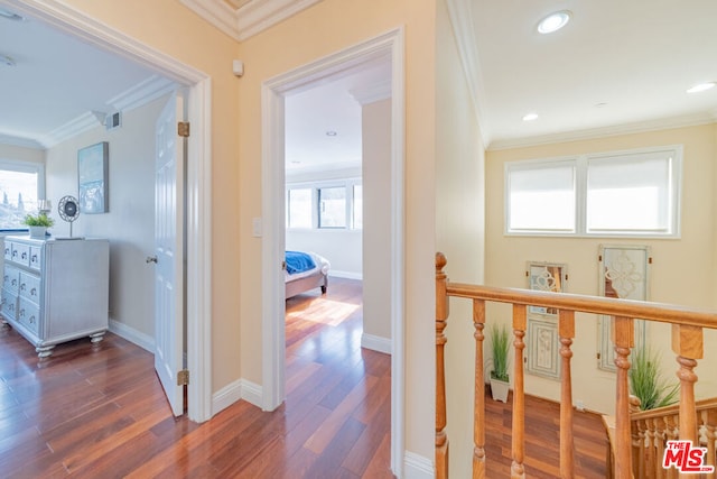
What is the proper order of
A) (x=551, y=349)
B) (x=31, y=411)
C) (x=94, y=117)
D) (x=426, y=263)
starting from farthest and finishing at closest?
(x=551, y=349) > (x=94, y=117) > (x=31, y=411) > (x=426, y=263)

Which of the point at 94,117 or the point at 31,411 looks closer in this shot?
the point at 31,411

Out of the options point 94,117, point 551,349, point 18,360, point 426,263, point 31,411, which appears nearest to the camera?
point 426,263

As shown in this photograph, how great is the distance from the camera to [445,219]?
140cm

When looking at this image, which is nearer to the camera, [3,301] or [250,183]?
[250,183]

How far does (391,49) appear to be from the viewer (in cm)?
130

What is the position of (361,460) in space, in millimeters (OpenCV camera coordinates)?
(14, 1115, 1404)

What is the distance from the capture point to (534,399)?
3629 mm

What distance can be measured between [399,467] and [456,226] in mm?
1291

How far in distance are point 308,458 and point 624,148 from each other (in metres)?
4.62

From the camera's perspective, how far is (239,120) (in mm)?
1827

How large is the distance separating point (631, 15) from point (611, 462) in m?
2.89

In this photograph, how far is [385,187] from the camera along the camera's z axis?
8.51ft

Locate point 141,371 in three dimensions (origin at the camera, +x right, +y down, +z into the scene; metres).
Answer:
(-1.72, 1.05, 2.21)

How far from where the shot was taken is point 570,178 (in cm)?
375

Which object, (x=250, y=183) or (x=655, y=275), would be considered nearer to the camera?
(x=250, y=183)

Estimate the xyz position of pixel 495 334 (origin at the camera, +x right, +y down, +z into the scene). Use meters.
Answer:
(1.85, 1.28, 3.74)

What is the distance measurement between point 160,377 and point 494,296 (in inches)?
91.8

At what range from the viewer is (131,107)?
262 cm

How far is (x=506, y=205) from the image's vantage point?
13.5ft

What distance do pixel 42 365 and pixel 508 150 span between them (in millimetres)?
5631

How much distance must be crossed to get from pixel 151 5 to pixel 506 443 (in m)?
3.99

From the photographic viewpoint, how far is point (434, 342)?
122 centimetres
